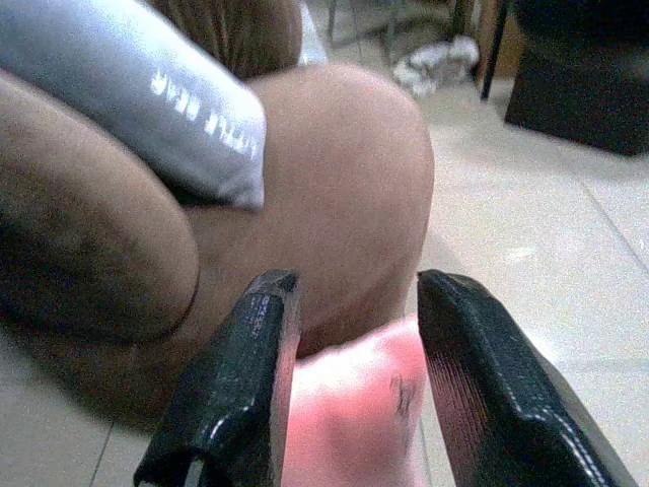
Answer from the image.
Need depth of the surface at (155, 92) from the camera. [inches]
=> Somewhere near 19.2in.
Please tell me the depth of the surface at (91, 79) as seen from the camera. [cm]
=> Looks like 44.9cm.
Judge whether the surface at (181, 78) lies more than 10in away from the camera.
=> yep
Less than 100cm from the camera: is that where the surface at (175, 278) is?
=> yep
